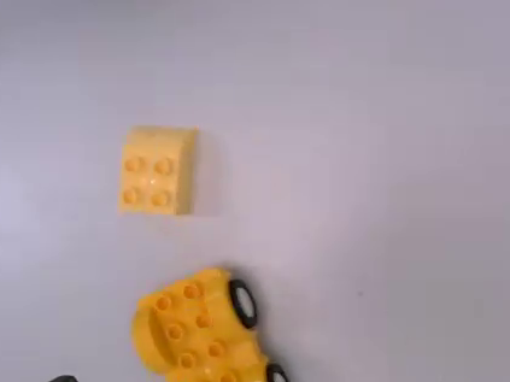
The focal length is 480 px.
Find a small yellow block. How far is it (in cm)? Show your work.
Location: (158, 154)
Edges: (154, 212), (160, 127)
Span in the image = sqrt((160 - 154)^2 + (212 - 127)^2) = 85 px
Actual span ≈ 4.5 cm
Distance from the camera = focal length * actual span / span in the image = 480 * 4.5 / 85 = 25.4 cm
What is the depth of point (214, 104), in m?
0.257
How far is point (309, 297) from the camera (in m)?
0.252
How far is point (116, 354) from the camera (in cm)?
27.0
